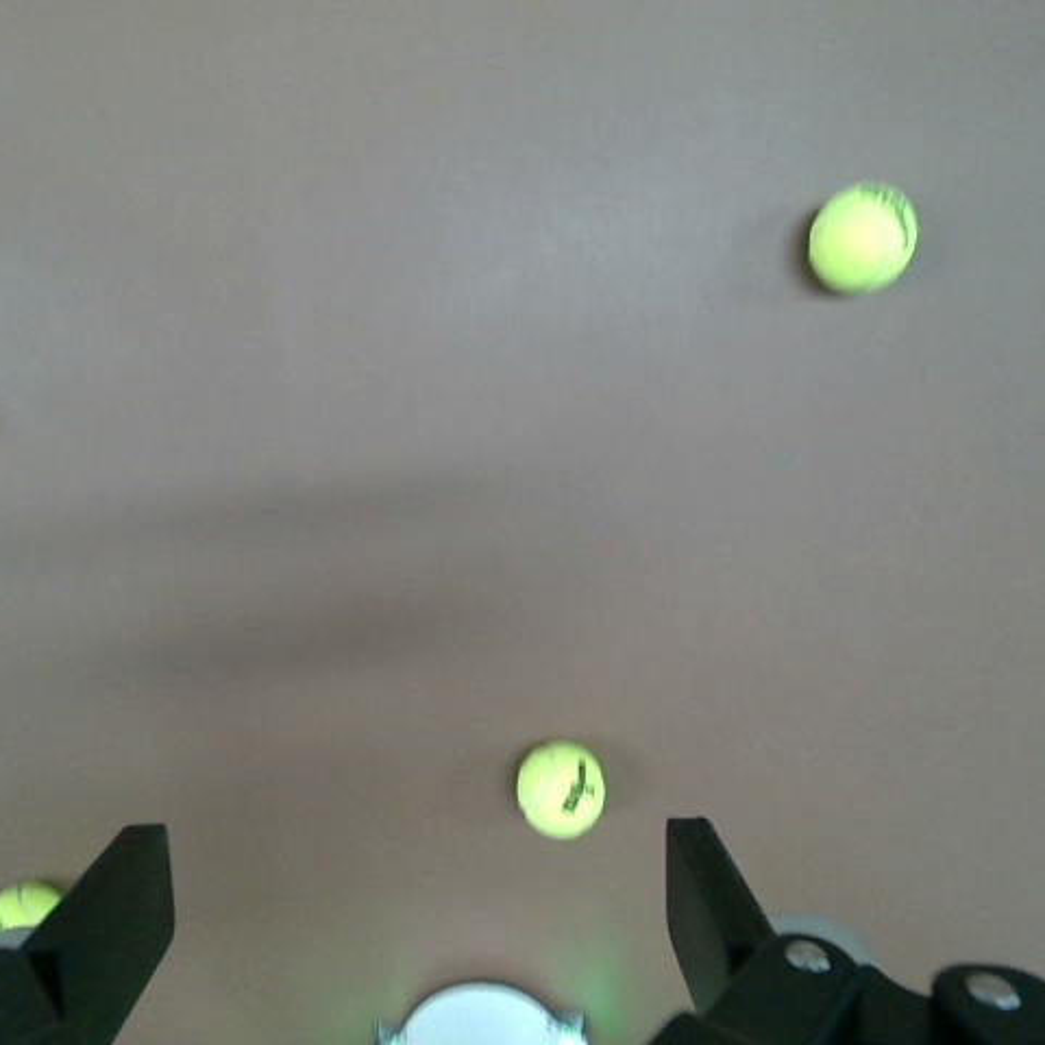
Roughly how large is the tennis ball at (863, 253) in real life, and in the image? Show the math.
Actual size ≈ 6.9 cm
Edges: (863, 183), (863, 292)
Size in pixels = 292 − 183 = 109 px
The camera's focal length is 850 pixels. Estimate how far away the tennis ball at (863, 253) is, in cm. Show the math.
Depth = focal length × actual size / size in pixels = 850 × 6.9 / 109 = 53.8 cm
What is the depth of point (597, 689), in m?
0.671
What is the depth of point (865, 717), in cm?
67.1
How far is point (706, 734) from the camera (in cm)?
67.7
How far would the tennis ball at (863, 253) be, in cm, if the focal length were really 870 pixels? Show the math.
Depth = focal length × actual size / size in pixels = 870 × 6.9 / 109 = 55.1 cm
